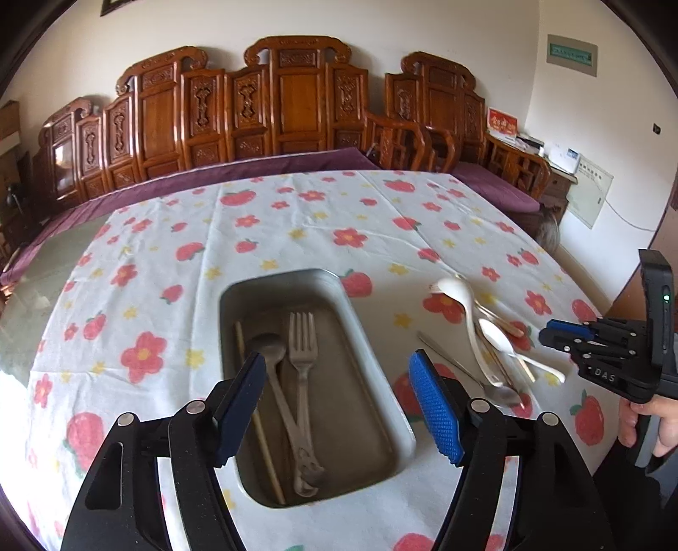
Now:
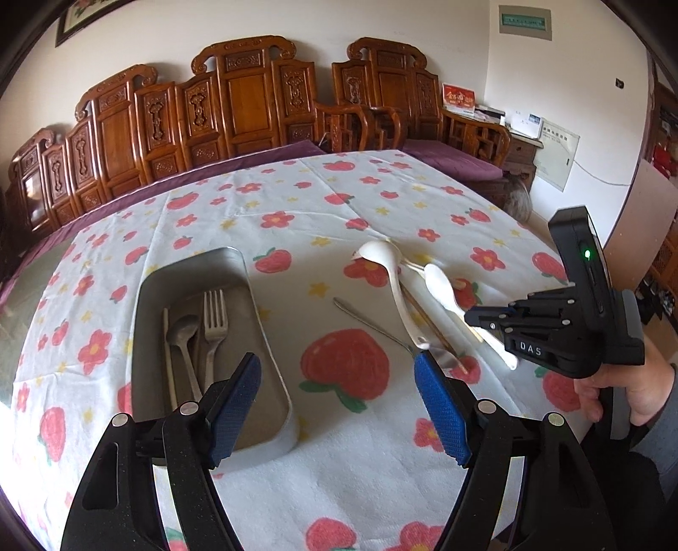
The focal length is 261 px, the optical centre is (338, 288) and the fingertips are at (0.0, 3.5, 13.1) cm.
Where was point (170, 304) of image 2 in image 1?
[242, 317]
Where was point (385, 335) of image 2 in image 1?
[463, 371]
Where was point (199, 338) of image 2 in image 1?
[285, 361]
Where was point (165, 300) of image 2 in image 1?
[239, 313]
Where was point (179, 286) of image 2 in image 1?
[257, 300]
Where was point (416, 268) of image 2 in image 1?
[483, 308]
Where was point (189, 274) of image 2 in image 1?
[271, 290]
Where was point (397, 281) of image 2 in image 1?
[472, 320]
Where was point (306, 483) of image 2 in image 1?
[397, 504]
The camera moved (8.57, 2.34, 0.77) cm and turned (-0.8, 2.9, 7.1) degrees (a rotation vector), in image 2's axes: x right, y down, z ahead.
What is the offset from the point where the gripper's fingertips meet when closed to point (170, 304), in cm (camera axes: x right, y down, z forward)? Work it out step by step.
Match in image 1: (242, 317)
Lens distortion: too large to triangulate
Depth ~ 26.3 cm
Right of the camera ~ -20.0 cm
Down from the camera ~ 1.9 cm
From the fingertips = (right, down, depth) - fingertips = (-20.0, 1.9, 26.3) - (0.0, 3.5, 13.1) = (-20.0, -1.6, 13.2) cm
Between the fingers? no
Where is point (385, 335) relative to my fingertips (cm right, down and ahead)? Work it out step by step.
Match in image 1: (463, 371)
Lens distortion: too large to triangulate
Depth ~ 25.0 cm
Right of the camera ~ 4.6 cm
Down from the camera ~ 4.7 cm
From the fingertips = (right, down, depth) - fingertips = (4.6, 4.7, 25.0) - (0.0, 3.5, 13.1) = (4.6, 1.2, 11.9) cm
Between the fingers? no
